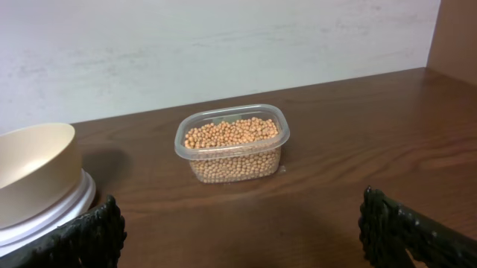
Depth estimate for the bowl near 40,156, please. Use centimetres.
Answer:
Around 37.1 cm
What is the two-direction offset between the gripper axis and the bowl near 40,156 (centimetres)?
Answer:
Left 30.5 cm, down 11.7 cm
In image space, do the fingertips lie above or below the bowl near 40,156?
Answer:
Below
